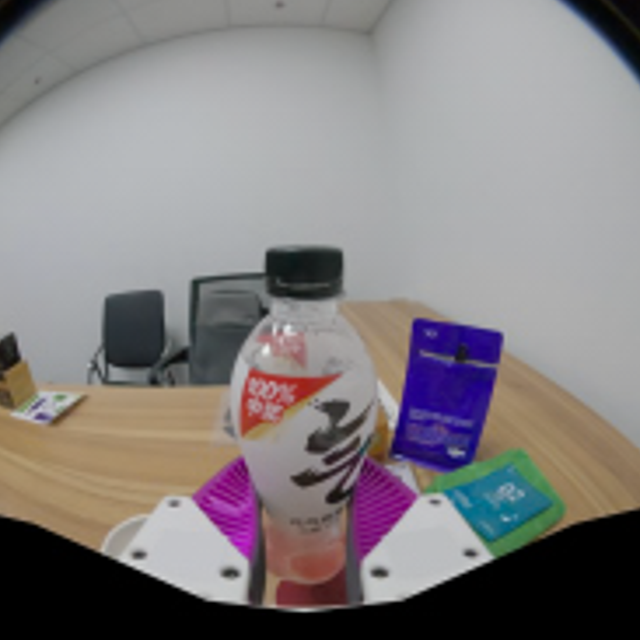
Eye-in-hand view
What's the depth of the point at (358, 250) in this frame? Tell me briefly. It's 164 cm away.
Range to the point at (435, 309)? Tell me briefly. About 124 cm.
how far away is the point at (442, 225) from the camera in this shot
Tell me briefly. It's roughly 112 cm from the lens.
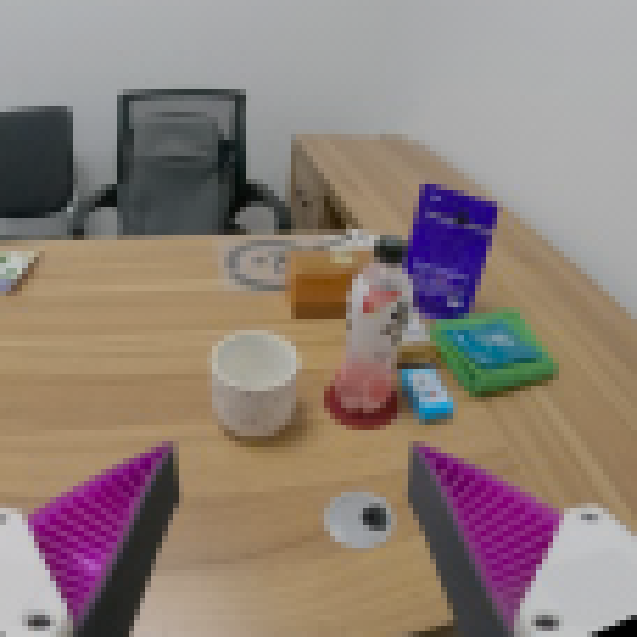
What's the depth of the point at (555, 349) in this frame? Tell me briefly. It's 71 cm away.
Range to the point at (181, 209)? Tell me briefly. About 137 cm.
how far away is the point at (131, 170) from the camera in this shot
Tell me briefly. It's roughly 133 cm from the lens.
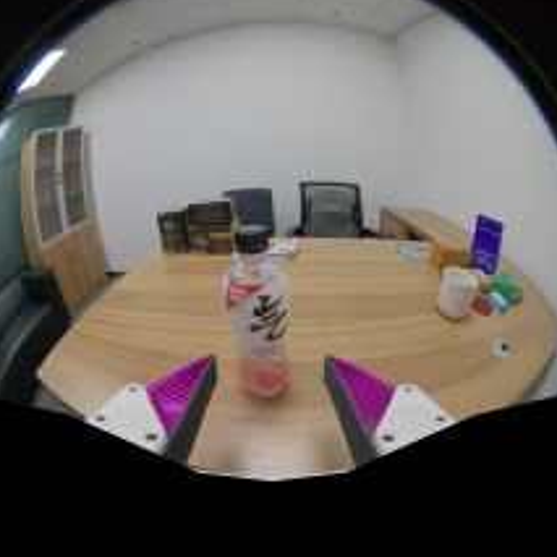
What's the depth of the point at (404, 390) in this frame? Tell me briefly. It's 9 cm away.
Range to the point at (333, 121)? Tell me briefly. About 145 cm.
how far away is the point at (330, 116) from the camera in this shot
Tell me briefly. It's roughly 143 cm from the lens.
